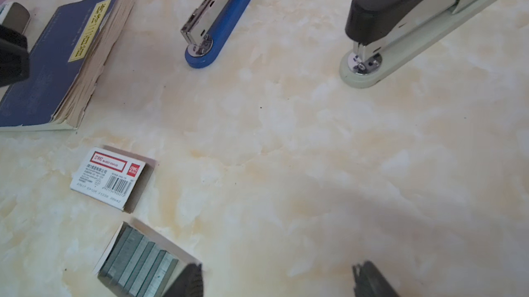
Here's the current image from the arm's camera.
<question>In a camera frame with z pointing forward, is the z-offset from the dark blue book to the stapler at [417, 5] negative or positive?
a) negative b) positive</question>
<answer>a</answer>
<question>If the dark blue book and the stapler swapped places, would the dark blue book end up farther right in the picture?
a) no b) yes</question>
<answer>b</answer>
<question>From the camera's angle, does the dark blue book head right if it's pushed away from the stapler?
a) no b) yes</question>
<answer>a</answer>
<question>If a portrait-mode effect kept the foreground crisp and blurred the background, which of the dark blue book or the stapler would end up sharper?
a) the dark blue book b) the stapler</question>
<answer>b</answer>
<question>If you index the photo as a matrix with rows counted from the top, does the stapler sit in a later row than the dark blue book?
a) yes b) no</question>
<answer>b</answer>
<question>Suppose a haze effect is added that grows stronger toward the bottom of the picture; which of the stapler or the dark blue book looks hazier?
a) the stapler b) the dark blue book</question>
<answer>b</answer>
